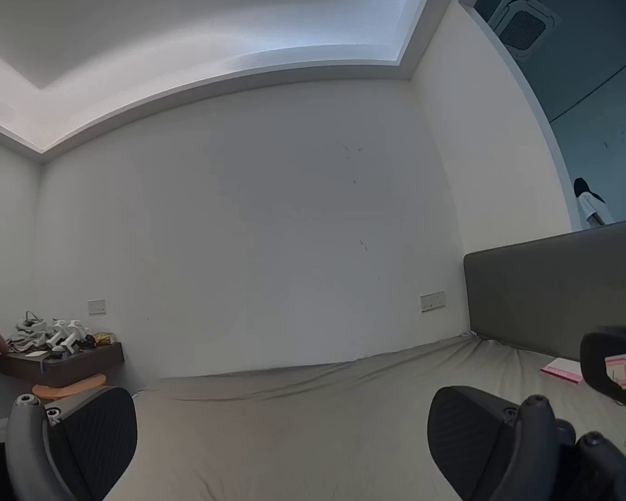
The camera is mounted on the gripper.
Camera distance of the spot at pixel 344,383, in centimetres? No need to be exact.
109 centimetres

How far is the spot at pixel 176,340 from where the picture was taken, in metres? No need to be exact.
1.36 metres

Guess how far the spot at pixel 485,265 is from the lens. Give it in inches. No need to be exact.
50 inches

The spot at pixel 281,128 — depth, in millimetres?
1576 millimetres

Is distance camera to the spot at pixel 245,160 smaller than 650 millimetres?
no

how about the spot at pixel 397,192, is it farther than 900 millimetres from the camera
yes

